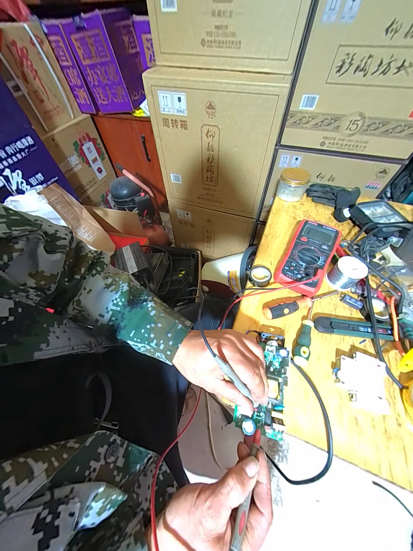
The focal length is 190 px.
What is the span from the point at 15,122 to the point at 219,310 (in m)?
0.97

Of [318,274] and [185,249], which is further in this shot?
[185,249]

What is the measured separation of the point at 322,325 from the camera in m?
0.34

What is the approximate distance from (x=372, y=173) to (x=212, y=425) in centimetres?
102.3

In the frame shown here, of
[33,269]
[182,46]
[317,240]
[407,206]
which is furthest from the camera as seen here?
[407,206]

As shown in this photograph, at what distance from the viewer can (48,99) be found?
772mm

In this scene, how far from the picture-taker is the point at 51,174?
80.4cm

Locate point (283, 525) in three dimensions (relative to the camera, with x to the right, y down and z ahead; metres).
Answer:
(0.233, 0.756, 0.563)

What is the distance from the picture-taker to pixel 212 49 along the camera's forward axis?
18.12 inches

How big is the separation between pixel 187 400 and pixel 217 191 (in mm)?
795

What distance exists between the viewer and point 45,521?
6.81 inches

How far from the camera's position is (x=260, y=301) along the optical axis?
1.273 ft

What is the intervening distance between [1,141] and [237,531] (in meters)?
1.12

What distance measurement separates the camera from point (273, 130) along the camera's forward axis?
0.49 meters

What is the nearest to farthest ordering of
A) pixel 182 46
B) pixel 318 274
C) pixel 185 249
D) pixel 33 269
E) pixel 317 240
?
pixel 33 269 → pixel 318 274 → pixel 317 240 → pixel 182 46 → pixel 185 249

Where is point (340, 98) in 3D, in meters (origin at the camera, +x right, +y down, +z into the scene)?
(0.349, -0.459, 0.484)

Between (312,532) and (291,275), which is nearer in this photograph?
(291,275)

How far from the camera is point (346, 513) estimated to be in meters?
0.57

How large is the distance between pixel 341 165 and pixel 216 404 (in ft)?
3.16

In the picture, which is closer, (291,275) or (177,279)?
(291,275)

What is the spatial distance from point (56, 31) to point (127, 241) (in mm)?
794

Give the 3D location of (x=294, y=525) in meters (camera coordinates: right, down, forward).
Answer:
(0.266, 0.758, 0.566)

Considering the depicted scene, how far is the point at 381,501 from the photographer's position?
1.873ft
